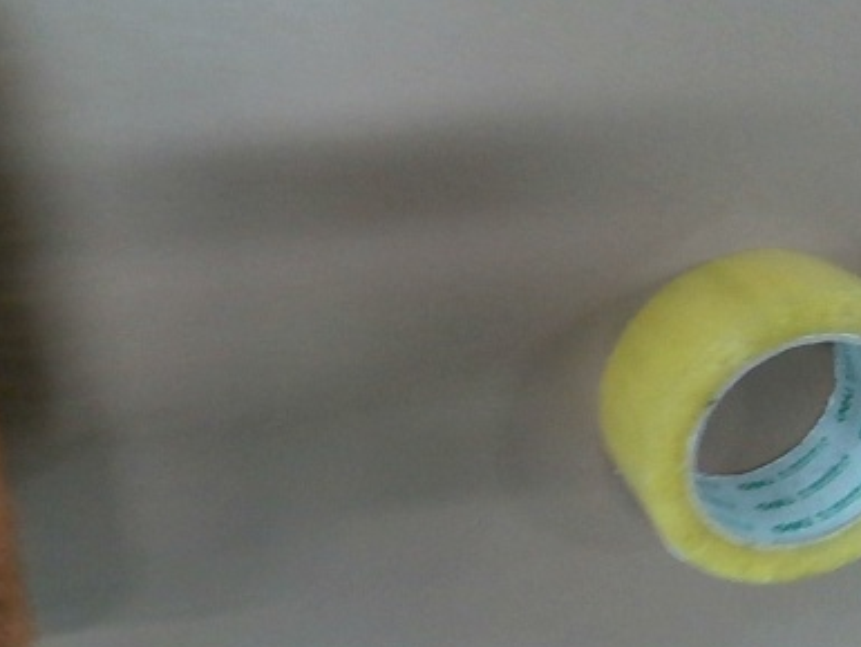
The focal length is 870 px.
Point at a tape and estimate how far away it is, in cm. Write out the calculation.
Pixel: (828, 502)
Edge pixels: (708, 568), (844, 272)
Apparent size = √((844 − 708)² + (568 − 272)²) = 326 px
Physical size ≈ 10.9 cm
Depth = focal length × physical size / apparent size = 870 × 10.9 / 326 = 29.1 cm
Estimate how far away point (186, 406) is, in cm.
30.7
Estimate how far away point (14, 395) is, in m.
0.300
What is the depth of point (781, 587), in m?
0.359
